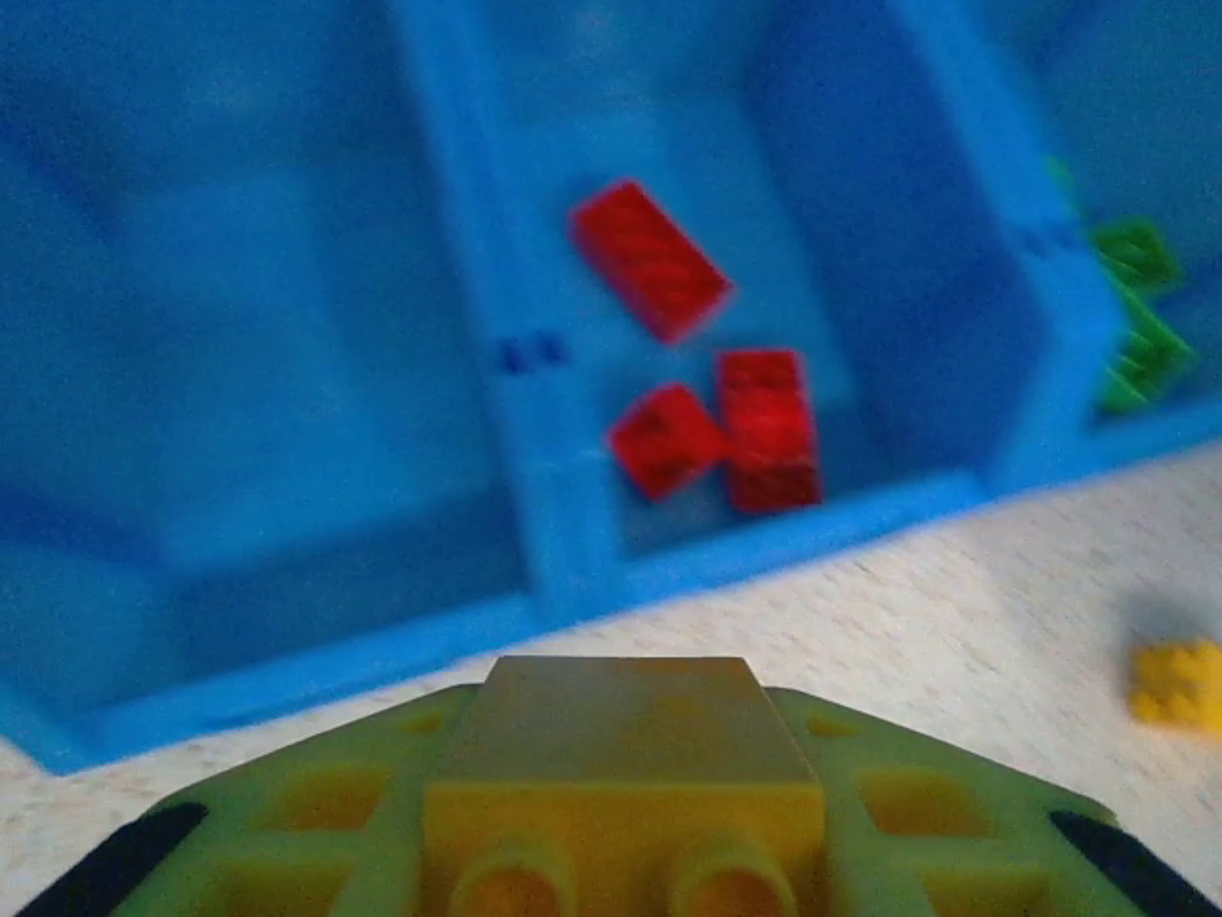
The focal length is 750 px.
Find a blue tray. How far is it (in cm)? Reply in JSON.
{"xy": [319, 363], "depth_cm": 29.5}
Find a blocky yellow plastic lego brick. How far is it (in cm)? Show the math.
Pixel: (1177, 677)
Endpoints: (1175, 642), (1175, 726)
Size in the image = 726 − 642 = 84 px
Real size ≈ 3.2 cm
Depth = focal length × real size / size in the image = 750 × 3.2 / 84 = 28.6 cm
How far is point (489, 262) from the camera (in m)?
0.193
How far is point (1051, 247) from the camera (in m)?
0.210
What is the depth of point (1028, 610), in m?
0.297
